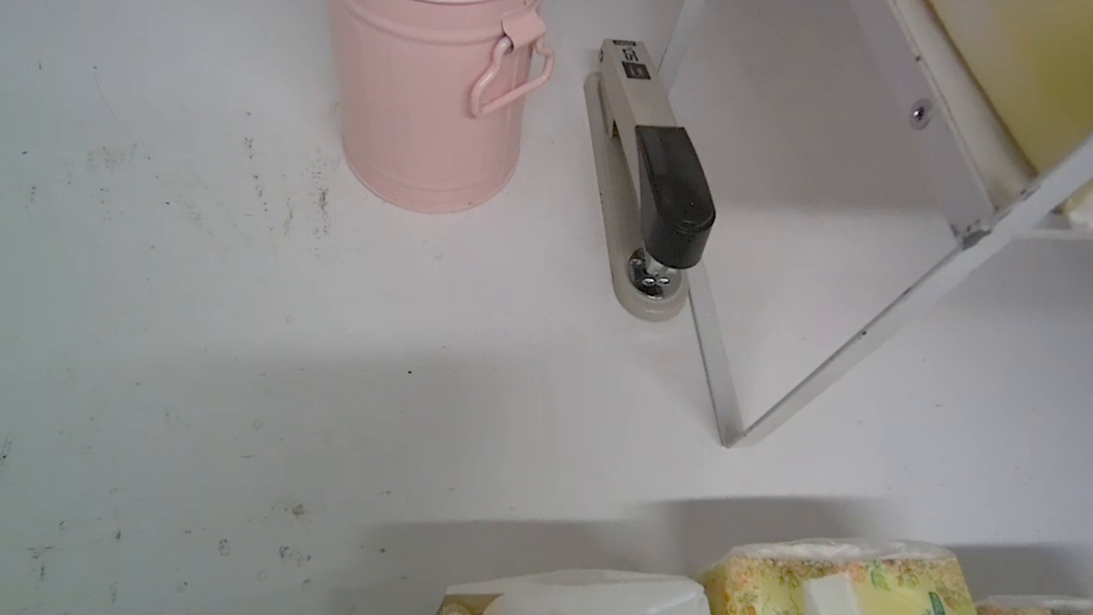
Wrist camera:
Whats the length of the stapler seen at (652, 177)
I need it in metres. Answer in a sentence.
Measured along its longest side, the stapler seen at (652, 177) is about 0.146 metres.

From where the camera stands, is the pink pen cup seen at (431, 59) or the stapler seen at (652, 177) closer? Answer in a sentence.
Out of the pink pen cup seen at (431, 59) and the stapler seen at (652, 177), closest to the camera is the pink pen cup.

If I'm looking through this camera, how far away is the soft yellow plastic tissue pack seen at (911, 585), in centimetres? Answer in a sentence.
The soft yellow plastic tissue pack seen at (911, 585) lies at roughly 23.1 centimetres from the camera.

